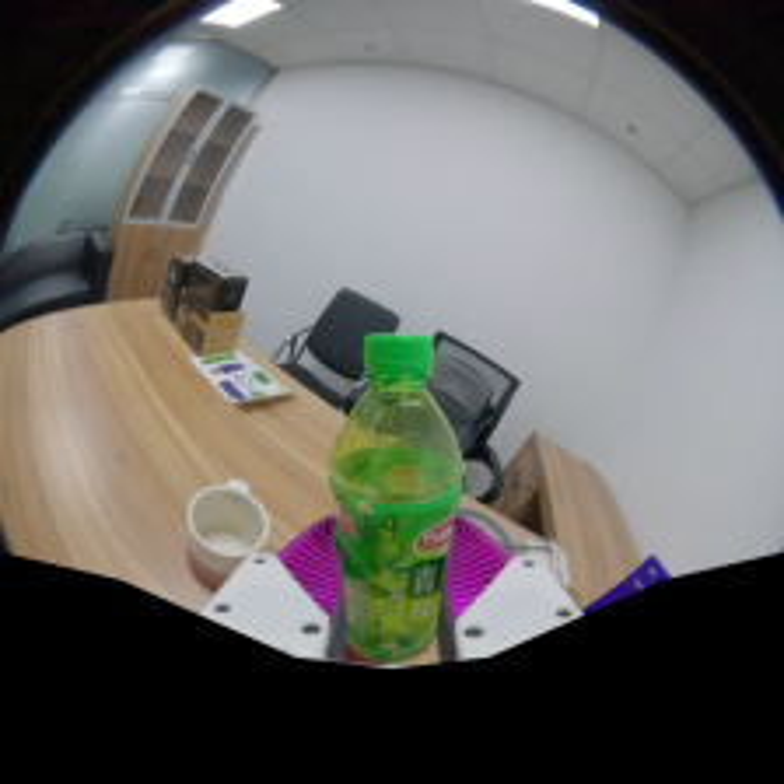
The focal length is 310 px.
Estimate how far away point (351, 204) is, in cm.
153.3
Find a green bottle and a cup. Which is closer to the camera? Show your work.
Green bottle: at (397, 467), depth ≈ 9.2 cm
Cup: at (225, 523), depth ≈ 24.7 cm
Comparison: 9.2 < 24.7
Closer to the camera: green bottle
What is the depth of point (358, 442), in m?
0.098
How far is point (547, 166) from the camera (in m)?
1.135
